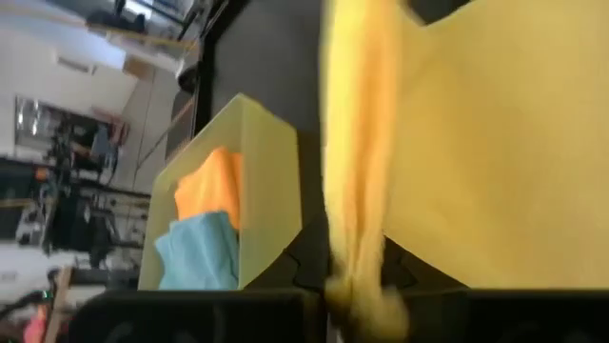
[request] Range to the spot at (140, 103), in feet?
[reply] 14.3 feet.
[request] Range to the spot at (93, 290), in feet?
[reply] 7.6 feet.
[request] Range to the spot at (218, 100), in feet?
[reply] 1.7 feet.
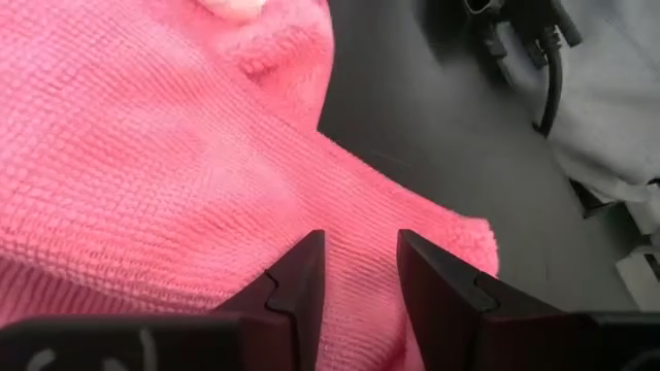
[request] Range to the spot at (304, 110), in feet?
[reply] 0.4 feet.
[request] Range to the spot at (421, 191), in feet?
[reply] 0.5 feet.
[request] Range to the spot at (314, 158), in feet?
[reply] 0.4 feet.
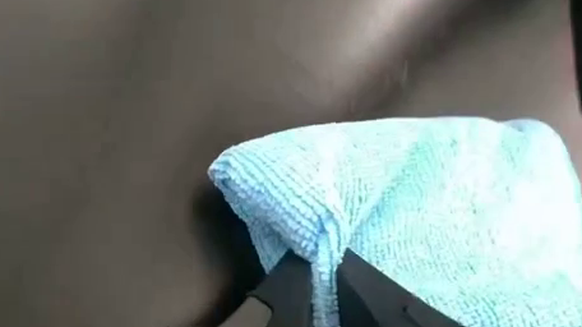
[request] Range to the spot at (315, 196), in feet?
[reply] 0.3 feet.
[request] Range to the spot at (405, 273), in feet?
[reply] 0.4 feet.
[request] Range to the spot at (485, 139), in feet?
[reply] 0.5 feet.
